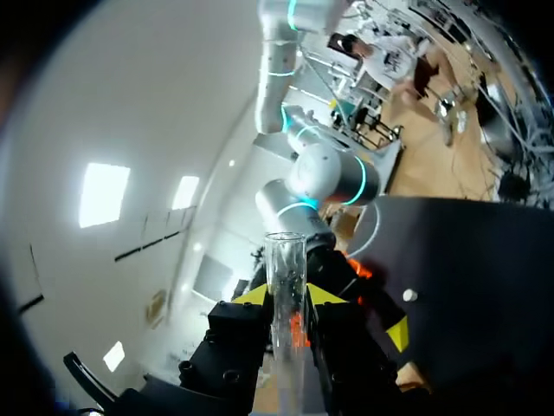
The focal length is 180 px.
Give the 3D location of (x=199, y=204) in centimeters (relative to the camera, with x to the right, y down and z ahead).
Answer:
(-184.8, -27.8, 360.6)

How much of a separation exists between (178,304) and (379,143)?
635.1 cm

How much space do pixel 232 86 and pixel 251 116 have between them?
136.9cm

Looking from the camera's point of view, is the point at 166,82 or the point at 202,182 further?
the point at 202,182

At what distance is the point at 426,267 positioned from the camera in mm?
277

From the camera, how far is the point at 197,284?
547.4 cm

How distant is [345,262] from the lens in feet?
0.85

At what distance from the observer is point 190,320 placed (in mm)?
4420

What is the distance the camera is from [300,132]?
473 mm

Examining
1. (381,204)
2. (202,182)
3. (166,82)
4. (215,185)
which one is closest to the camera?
(381,204)

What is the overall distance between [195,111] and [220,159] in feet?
5.01

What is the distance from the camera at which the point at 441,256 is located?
0.25 metres

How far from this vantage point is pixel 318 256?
25.4cm

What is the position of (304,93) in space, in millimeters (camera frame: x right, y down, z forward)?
(570, -3977, 4920)

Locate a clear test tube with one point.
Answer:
(286,259)

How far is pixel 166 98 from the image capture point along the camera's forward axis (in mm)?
1348

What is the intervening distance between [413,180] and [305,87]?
505.5cm

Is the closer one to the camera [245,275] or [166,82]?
[166,82]
